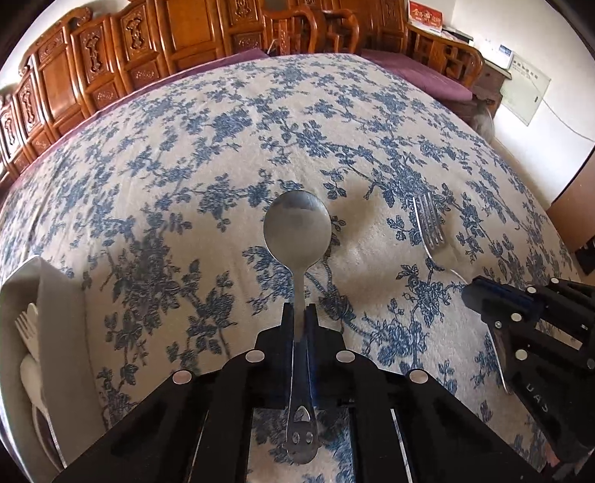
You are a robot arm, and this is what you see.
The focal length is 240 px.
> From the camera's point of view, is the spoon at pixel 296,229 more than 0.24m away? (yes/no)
No.
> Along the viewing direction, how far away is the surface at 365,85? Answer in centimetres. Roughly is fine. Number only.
32
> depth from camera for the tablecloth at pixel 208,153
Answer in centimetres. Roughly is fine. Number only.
21
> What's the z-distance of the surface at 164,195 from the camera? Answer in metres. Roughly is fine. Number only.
0.19
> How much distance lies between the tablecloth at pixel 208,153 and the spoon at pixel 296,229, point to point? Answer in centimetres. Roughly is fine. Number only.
14
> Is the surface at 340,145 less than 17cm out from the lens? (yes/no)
No.
